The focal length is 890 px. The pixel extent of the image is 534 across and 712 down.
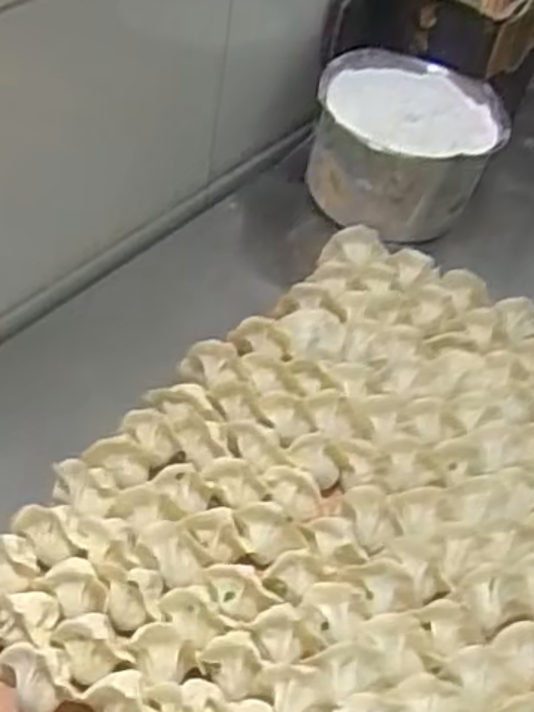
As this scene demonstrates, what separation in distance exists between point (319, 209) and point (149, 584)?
1.360 ft

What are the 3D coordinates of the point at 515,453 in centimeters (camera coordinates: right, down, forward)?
(15.2, 6.3, 56.3)

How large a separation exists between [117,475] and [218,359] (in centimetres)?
11.3

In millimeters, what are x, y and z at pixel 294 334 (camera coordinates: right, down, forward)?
(17, -11, 614)

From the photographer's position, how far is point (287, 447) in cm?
53.5

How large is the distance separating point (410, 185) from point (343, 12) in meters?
0.171

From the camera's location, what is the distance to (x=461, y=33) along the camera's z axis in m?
0.803

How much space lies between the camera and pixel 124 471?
51.4 centimetres

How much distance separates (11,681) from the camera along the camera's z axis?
1.409 ft

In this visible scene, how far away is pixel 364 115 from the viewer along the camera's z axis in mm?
744

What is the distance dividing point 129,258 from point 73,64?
0.484ft

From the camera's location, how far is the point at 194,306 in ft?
2.294

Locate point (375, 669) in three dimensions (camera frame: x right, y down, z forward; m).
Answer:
(0.055, 0.160, 0.439)

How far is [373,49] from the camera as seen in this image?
795 mm

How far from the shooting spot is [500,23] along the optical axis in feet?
2.561

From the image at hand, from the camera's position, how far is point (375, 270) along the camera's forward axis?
67.9 cm
